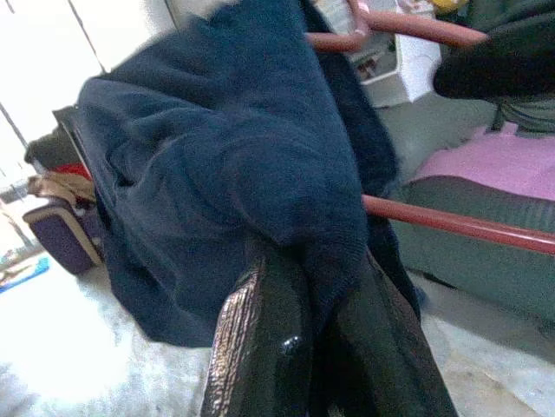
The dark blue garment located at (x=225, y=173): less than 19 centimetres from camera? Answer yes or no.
Yes
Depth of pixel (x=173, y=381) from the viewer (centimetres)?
Maybe 117 centimetres.
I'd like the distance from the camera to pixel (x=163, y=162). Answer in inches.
The camera is 4 inches from pixel (x=163, y=162).
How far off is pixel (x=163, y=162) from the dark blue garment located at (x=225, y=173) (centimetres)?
approx 3 centimetres
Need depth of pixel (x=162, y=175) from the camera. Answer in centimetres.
About 11 centimetres.
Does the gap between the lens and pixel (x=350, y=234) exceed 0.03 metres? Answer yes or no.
Yes
